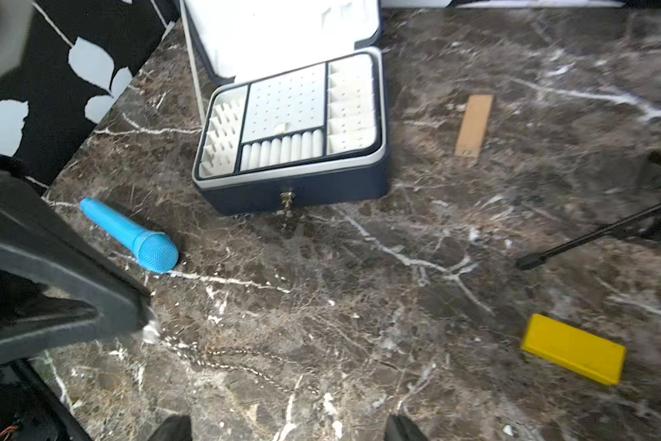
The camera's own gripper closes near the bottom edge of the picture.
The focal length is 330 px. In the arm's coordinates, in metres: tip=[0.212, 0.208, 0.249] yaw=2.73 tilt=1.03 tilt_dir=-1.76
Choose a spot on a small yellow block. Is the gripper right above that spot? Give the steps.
Small yellow block: at (591, 355)
Spot straight below the gripper: (376, 440)
Error right in the image ≈ 0.173 m
Error up in the image ≈ 0.055 m
Image right, in the arm's axes = (cos(yaw), sin(yaw)) = (cos(2.73), sin(2.73)) = (-0.916, 0.400)
Image up, in the arm's axes = (-sin(yaw), cos(yaw)) = (-0.400, -0.916)
Move = error right × image right + error up × image up = 0.173 × (-0.916, 0.400) + 0.055 × (-0.400, -0.916) = (-0.180, 0.019) m
Target = tip + move = (0.212, 0.208) + (-0.180, 0.019) = (0.032, 0.227) m
Distance to move = √((-0.180)² + 0.019²) = 0.181 m
Lined up (within 0.02 m)? 0.181 ≥ 0.02, so no
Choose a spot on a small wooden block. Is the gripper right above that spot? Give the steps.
Small wooden block: at (480, 101)
Spot straight below the gripper: (376, 440)
Error right in the image ≈ 0.161 m
Error up in the image ≈ 0.320 m
Image right, in the arm's axes = (cos(yaw), sin(yaw)) = (cos(2.73), sin(2.73)) = (-0.916, 0.400)
Image up, in the arm's axes = (-sin(yaw), cos(yaw)) = (-0.400, -0.916)
Move = error right × image right + error up × image up = 0.161 × (-0.916, 0.400) + 0.320 × (-0.400, -0.916) = (-0.275, -0.229) m
Target = tip + move = (0.212, 0.208) + (-0.275, -0.229) = (-0.063, -0.021) m
Distance to move = √((-0.275)² + (-0.229)²) = 0.358 m
Lined up (within 0.02 m)? 0.358 ≥ 0.02, so no
